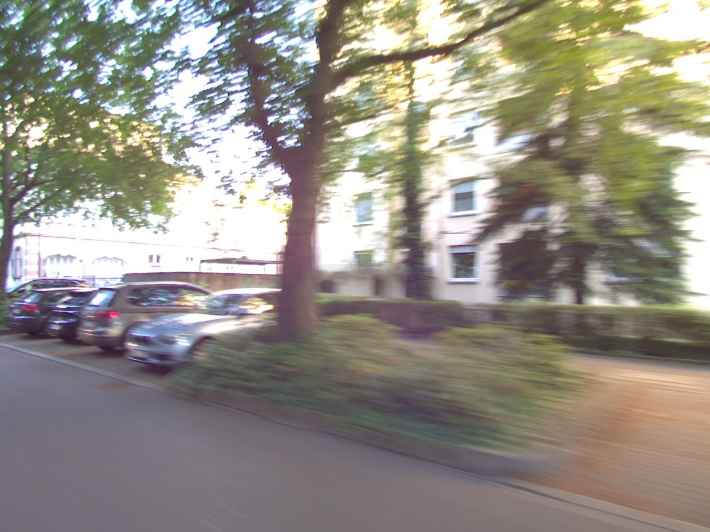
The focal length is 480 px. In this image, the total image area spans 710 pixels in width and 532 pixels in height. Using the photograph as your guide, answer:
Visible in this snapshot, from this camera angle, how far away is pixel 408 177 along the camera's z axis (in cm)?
1372

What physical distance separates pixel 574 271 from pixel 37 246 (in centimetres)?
3096

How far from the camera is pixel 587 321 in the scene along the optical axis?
10.1m

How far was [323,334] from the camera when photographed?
6.53 meters

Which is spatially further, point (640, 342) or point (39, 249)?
point (39, 249)

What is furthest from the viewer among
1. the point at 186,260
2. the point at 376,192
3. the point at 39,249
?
the point at 186,260

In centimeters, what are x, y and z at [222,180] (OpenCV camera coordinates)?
(-337, -210, 1188)

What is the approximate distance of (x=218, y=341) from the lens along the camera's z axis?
27.2 ft

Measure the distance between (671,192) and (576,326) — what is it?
14.7 feet

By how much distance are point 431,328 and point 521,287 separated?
295cm

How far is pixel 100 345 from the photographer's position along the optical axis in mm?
9497

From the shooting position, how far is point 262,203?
42.7 ft

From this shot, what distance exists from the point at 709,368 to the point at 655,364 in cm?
76

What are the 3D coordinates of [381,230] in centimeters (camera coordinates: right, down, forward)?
(79, -106, 1455)

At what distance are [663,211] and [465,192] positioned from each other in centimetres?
953

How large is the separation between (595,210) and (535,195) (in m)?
1.76

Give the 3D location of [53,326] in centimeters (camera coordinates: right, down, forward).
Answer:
(-768, 150, 1158)

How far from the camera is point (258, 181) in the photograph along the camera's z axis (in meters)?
11.9

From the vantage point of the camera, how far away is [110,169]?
1132 centimetres

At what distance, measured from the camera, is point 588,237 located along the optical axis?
37.8 feet

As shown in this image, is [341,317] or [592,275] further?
[592,275]

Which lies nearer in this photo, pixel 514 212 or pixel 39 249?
pixel 514 212

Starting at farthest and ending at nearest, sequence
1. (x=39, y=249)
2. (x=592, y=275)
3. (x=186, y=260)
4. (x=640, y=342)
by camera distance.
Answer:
(x=186, y=260), (x=39, y=249), (x=592, y=275), (x=640, y=342)
